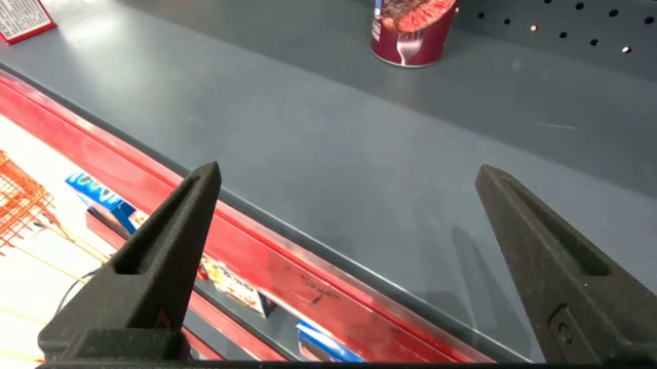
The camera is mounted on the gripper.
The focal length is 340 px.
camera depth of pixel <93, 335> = 61 mm
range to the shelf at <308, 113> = 269 mm
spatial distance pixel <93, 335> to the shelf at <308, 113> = 226 mm
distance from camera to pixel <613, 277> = 77 mm
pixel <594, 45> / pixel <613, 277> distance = 374 mm
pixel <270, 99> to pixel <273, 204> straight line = 111 mm
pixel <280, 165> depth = 230 mm
